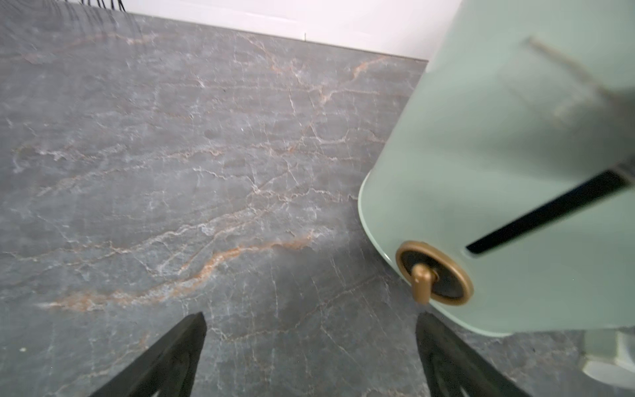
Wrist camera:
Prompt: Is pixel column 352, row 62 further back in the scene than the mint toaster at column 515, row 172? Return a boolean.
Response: true

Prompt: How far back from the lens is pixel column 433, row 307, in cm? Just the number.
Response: 15.7

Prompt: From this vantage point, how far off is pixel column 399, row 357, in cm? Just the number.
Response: 14.2

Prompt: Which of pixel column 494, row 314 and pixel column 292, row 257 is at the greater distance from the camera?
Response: pixel column 292, row 257

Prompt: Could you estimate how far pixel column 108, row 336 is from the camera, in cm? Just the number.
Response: 13.2

